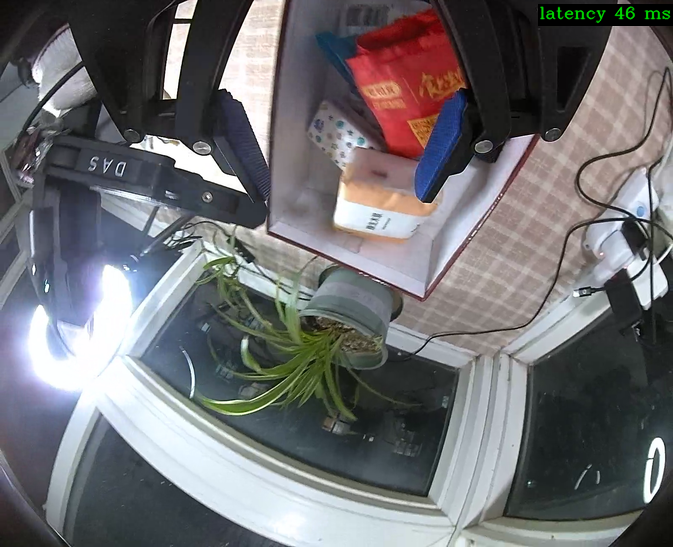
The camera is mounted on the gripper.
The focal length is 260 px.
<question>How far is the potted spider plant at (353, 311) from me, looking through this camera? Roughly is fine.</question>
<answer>34 centimeters</answer>
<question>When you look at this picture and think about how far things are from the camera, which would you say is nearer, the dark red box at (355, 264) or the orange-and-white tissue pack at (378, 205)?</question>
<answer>the orange-and-white tissue pack</answer>
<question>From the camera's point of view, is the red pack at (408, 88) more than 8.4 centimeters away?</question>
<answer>yes</answer>
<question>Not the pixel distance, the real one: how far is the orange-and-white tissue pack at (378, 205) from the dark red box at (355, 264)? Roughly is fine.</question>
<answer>8 centimeters</answer>
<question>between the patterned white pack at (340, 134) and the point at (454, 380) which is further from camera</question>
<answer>the point at (454, 380)</answer>
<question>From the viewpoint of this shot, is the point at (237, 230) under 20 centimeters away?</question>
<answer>no</answer>
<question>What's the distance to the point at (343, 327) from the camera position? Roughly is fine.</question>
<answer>39 centimeters</answer>
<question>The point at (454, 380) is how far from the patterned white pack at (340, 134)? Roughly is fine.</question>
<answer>51 centimeters</answer>
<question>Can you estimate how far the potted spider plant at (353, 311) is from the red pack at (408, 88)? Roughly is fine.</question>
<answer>27 centimeters</answer>
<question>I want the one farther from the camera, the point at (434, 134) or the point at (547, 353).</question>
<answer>the point at (547, 353)</answer>
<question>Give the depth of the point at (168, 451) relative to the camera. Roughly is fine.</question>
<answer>27 centimeters</answer>
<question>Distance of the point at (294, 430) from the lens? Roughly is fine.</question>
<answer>38 centimeters</answer>
